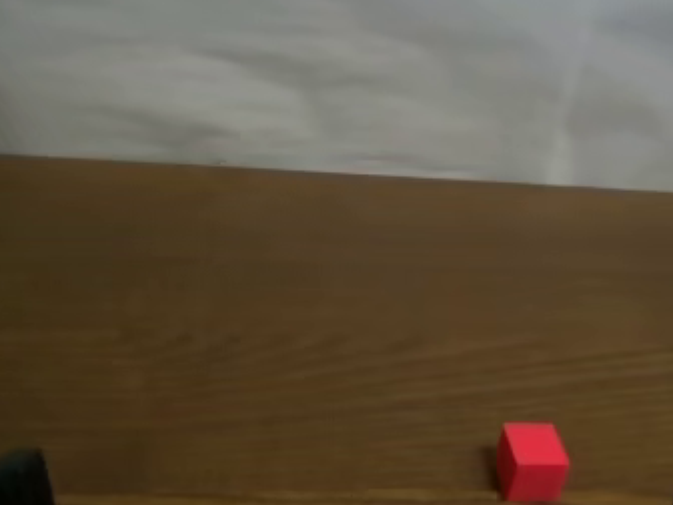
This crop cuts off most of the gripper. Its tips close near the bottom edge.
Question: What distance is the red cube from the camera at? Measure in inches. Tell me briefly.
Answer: Looks like 12.2 inches.

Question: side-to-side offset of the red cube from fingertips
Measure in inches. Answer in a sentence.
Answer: My estimate is 3.1 inches right.

